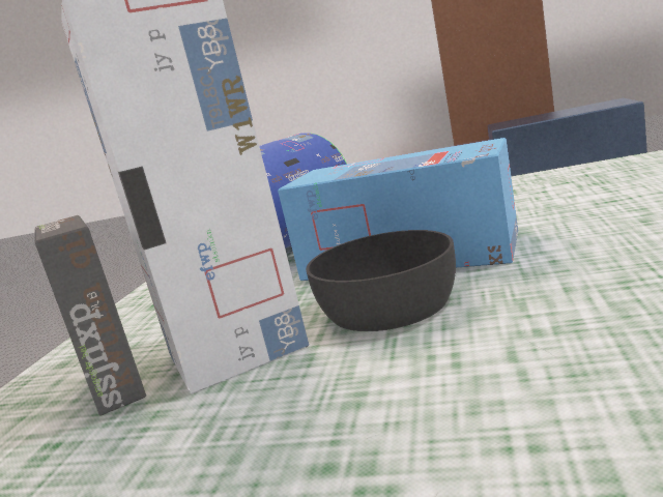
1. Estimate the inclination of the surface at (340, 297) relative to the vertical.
approximately 5°
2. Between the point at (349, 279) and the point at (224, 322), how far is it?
approximately 8 centimetres
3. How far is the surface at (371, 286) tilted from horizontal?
approximately 89°
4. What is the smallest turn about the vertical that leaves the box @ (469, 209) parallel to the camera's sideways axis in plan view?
approximately 21°
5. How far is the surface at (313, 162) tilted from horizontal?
approximately 59°
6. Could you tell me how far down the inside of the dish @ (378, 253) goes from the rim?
approximately 2 centimetres
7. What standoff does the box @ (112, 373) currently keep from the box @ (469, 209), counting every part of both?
approximately 10 centimetres
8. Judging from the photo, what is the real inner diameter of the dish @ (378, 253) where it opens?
approximately 6 centimetres
